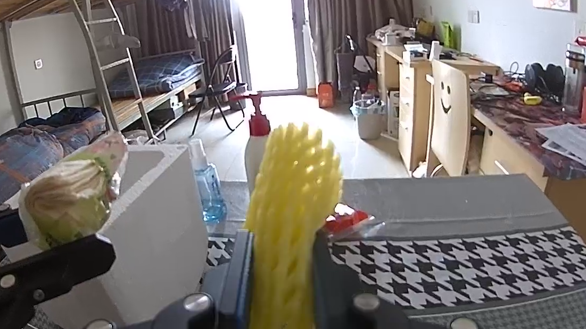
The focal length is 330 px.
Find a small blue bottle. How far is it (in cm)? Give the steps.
Location: (209, 191)
Edges: (198, 138), (217, 224)
Apparent size = sqrt((217 - 198)**2 + (224 - 138)**2) = 88 px
Physical size ~ 13.3 cm
Distance = focal length * physical size / apparent size = 330 * 13.3 / 88 = 49.9 cm
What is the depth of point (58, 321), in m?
0.276
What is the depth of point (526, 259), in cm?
31.9
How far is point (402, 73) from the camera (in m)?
1.921
